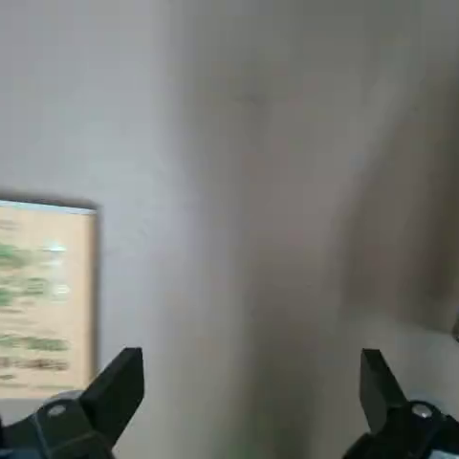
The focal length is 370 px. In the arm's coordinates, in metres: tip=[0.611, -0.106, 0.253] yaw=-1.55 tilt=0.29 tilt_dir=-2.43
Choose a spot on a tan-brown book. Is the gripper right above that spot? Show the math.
Tan-brown book: at (24, 296)
Where the gripper would land: (224, 202)
Offset right in the picture ≈ -0.212 m
Offset up in the picture ≈ -0.087 m
Picture right, in the arm's axes = (cos(yaw), sin(yaw)) = (cos(-1.55), sin(-1.55)) = (0.021, -1.000)
Picture up, in the arm's axes = (-sin(yaw), cos(yaw)) = (1.000, 0.021)
Move = offset right × picture right + offset up × picture up = -0.212 × (0.021, -1.000) + (-0.087) × (1.000, 0.021) = (-0.091, 0.210) m
Goal = tip + move = (0.611, -0.106) + (-0.091, 0.210) = (0.520, 0.104) m
Length of the move = √((-0.091)² + 0.210²) = 0.229 m
Lined up (within 0.02 m)? 0.229 ≥ 0.02, so no
